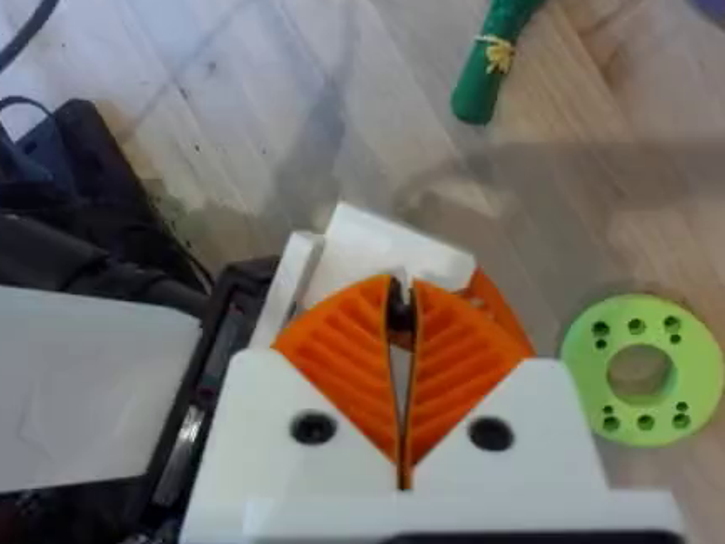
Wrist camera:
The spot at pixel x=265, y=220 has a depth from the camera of 0.41 meters.
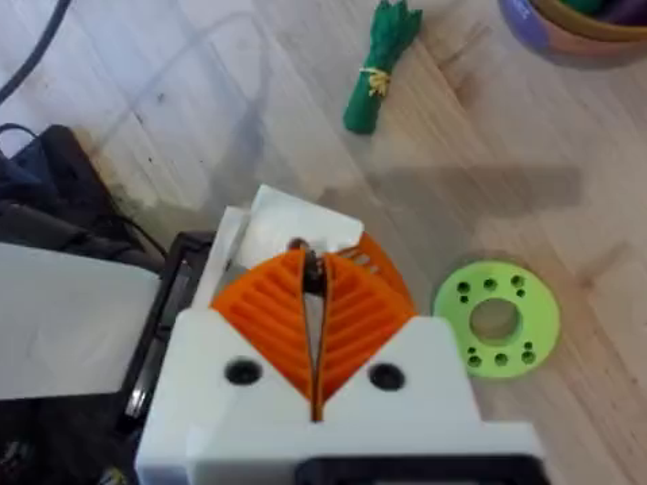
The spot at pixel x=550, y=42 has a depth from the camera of 0.33 meters.
